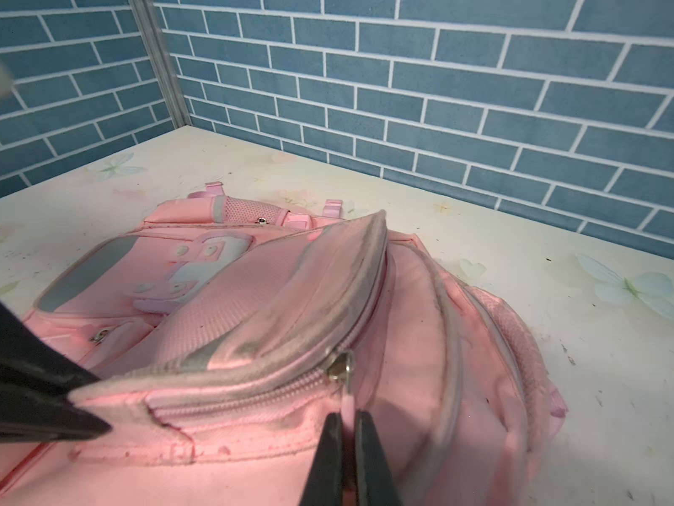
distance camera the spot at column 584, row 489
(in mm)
about 198 mm

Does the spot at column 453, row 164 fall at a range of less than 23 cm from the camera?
no

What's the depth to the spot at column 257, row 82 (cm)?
about 61.2 cm

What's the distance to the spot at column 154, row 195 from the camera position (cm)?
about 50.1 cm

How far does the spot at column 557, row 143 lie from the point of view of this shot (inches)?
about 15.8 in

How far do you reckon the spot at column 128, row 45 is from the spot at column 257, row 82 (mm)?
about 303 mm

